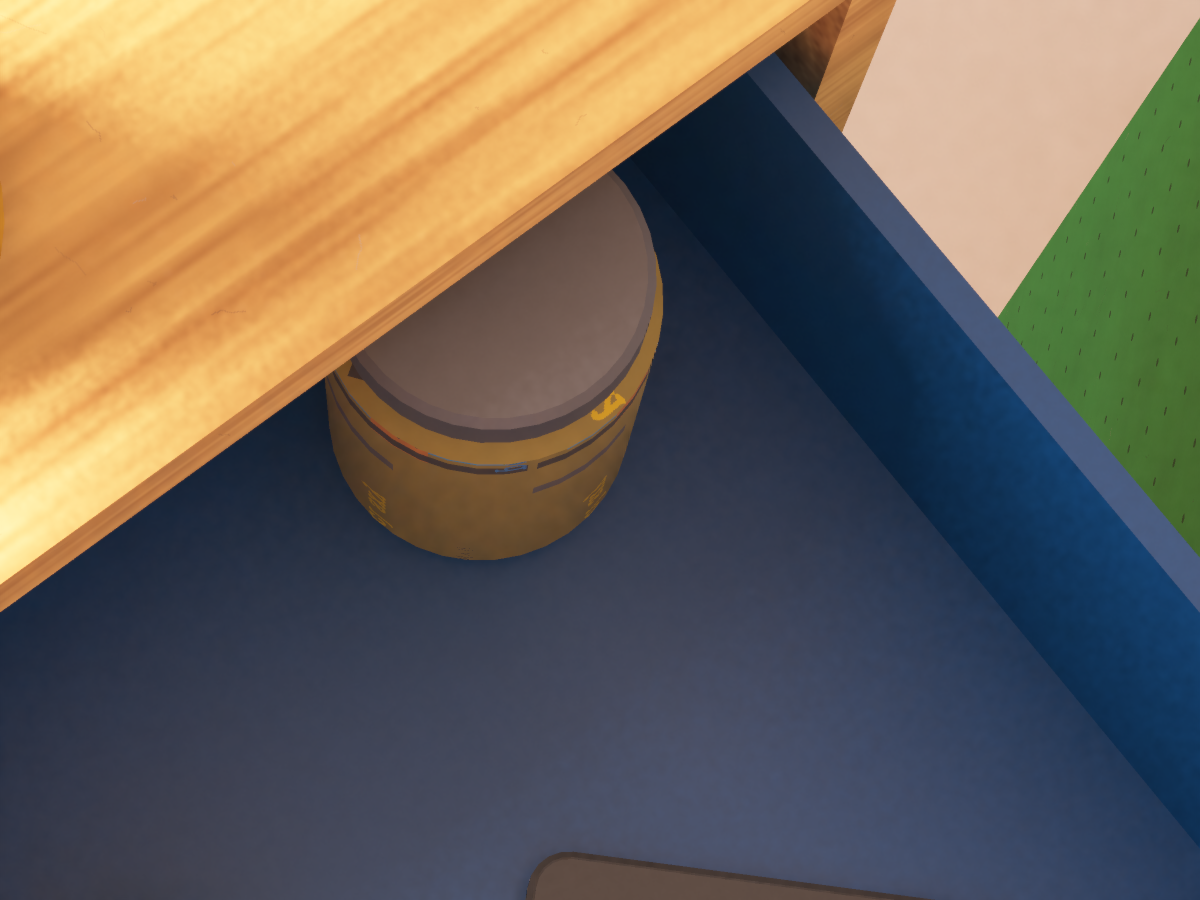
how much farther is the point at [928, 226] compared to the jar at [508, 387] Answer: It's 152.8 cm deeper.
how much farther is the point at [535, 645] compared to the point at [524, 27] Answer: It's 13.0 cm deeper.
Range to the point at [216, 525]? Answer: Its depth is about 71.8 cm.
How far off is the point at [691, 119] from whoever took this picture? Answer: Depth: 68.9 cm.
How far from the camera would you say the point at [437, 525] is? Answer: 68.4 cm or so.
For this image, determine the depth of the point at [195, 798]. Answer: About 70.1 cm.
